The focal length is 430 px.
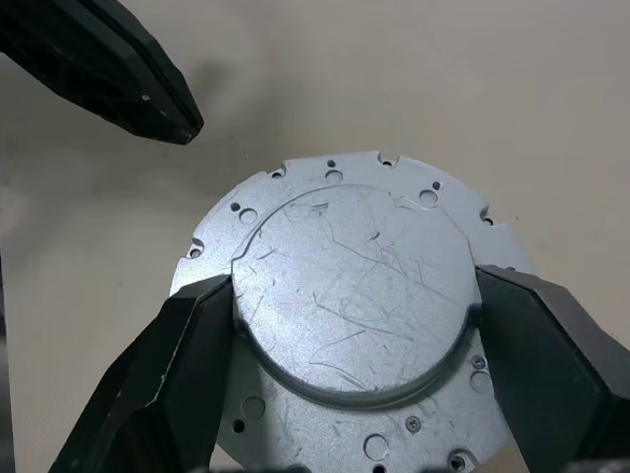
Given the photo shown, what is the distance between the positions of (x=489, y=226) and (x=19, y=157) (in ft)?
0.537

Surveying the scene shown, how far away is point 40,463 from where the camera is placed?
0.114m

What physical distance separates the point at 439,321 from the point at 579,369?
0.099 ft

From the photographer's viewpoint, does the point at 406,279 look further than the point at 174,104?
No

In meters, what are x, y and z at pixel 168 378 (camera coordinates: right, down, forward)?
(-0.022, 0.021, 0.063)

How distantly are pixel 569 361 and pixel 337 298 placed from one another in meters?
0.045

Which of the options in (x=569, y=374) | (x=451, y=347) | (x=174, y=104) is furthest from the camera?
(x=174, y=104)

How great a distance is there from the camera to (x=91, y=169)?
15.3cm

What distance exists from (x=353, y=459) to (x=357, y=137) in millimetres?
112

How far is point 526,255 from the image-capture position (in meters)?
0.105

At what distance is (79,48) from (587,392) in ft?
0.450

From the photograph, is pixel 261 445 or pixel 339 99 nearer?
pixel 261 445

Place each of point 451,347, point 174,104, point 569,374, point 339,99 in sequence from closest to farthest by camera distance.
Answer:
point 569,374, point 451,347, point 174,104, point 339,99

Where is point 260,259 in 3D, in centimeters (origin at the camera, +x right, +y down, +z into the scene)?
(-1.3, 0.5, 10.1)

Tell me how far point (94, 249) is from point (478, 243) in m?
0.121

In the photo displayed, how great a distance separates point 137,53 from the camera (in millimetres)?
118

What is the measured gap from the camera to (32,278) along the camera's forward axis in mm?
137

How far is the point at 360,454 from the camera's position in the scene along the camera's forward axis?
8.3cm

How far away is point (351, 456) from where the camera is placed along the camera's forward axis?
0.270 ft

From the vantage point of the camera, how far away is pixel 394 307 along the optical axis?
9.3 cm

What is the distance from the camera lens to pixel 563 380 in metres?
0.067

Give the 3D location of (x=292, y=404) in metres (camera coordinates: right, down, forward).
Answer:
(-0.005, 0.035, 0.088)

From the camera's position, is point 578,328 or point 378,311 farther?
point 378,311
